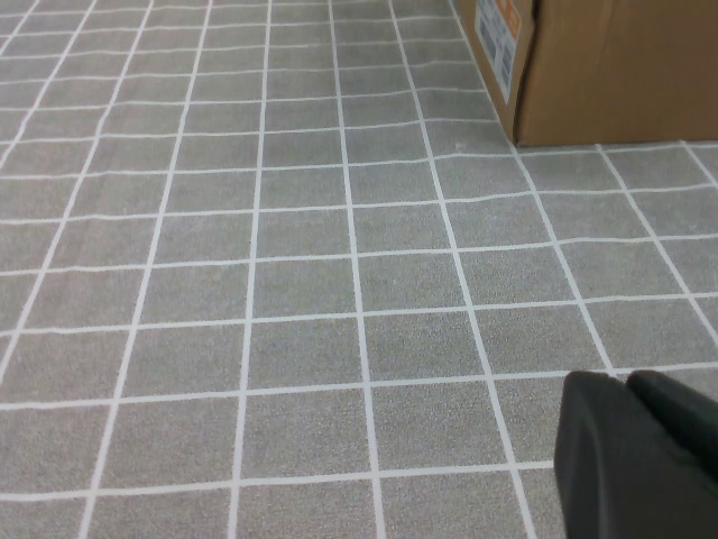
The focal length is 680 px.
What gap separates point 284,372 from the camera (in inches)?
10.89

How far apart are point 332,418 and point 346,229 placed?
0.115 metres

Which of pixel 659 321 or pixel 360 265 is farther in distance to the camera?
pixel 360 265

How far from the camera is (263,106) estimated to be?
436 millimetres

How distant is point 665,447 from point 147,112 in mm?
398

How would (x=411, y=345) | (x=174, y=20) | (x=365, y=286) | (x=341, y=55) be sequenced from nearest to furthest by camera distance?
(x=411, y=345)
(x=365, y=286)
(x=341, y=55)
(x=174, y=20)

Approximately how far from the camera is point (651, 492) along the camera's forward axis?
3.01 inches

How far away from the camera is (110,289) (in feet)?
1.031

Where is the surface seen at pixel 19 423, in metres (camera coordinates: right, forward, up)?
(-0.127, 0.261, -0.053)

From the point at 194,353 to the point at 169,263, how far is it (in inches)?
2.40

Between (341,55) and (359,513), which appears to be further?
(341,55)

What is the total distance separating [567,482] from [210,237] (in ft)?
0.933

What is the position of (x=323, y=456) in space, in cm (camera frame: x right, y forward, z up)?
(-1.1, 24.8, -6.3)

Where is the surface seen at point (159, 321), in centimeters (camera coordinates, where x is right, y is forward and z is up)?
(-8.5, 29.9, -1.6)

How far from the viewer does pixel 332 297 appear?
0.308m

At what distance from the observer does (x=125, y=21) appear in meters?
0.536

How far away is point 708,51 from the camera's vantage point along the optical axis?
35.5 cm

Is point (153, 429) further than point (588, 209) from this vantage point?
No

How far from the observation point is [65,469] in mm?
246

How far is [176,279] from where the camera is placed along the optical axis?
319 mm

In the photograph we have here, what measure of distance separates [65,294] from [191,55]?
0.246m

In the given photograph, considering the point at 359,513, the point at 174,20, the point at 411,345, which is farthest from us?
the point at 174,20
